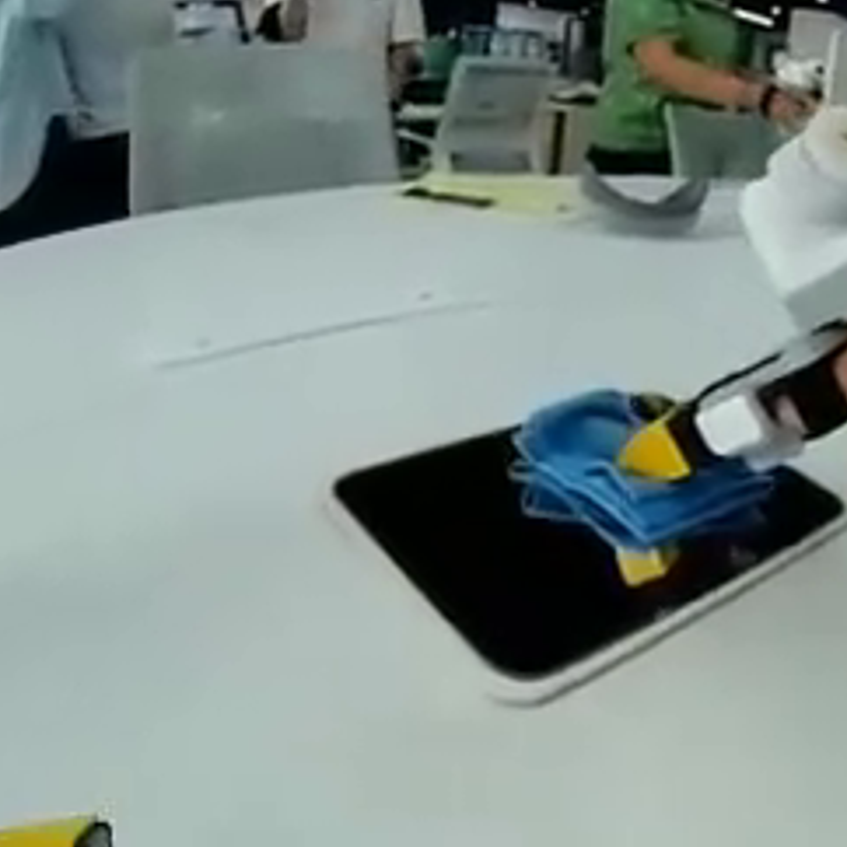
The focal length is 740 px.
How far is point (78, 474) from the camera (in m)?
0.361
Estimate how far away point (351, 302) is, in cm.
60.5
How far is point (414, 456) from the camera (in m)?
0.385
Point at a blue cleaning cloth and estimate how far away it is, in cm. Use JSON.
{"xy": [572, 474], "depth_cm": 36.0}
